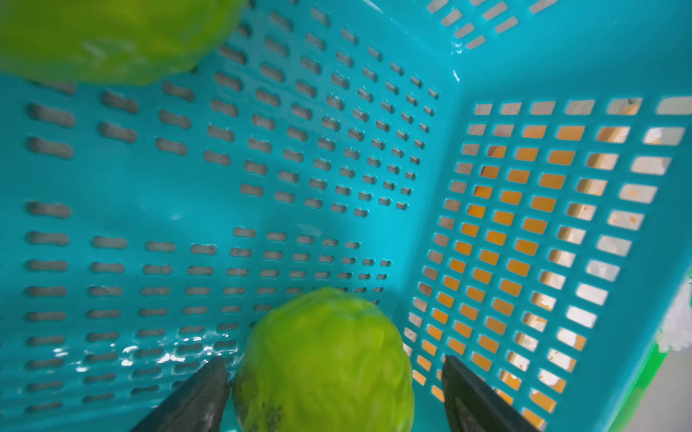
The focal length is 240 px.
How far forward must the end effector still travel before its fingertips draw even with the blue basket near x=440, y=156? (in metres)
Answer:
0.092 m
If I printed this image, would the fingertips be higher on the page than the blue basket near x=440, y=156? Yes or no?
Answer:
No
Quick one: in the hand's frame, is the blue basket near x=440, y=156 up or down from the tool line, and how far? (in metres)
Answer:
0.056 m up
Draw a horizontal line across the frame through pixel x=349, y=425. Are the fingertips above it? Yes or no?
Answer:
Yes
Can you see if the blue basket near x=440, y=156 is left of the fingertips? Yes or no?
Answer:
No
